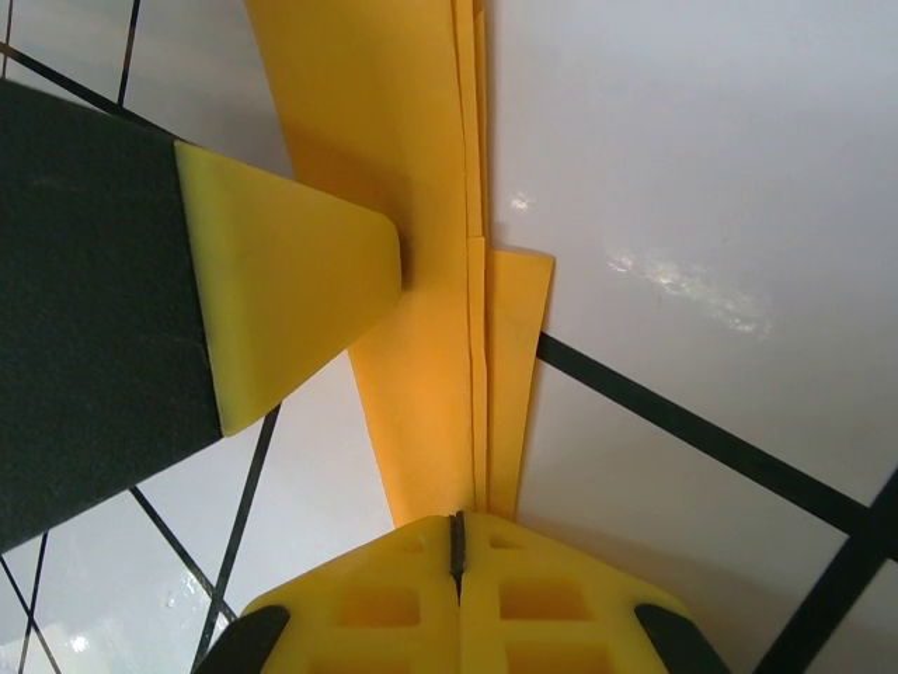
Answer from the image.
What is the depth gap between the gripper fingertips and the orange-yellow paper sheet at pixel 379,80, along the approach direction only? 0.04 m
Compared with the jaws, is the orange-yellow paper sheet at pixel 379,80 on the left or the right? left
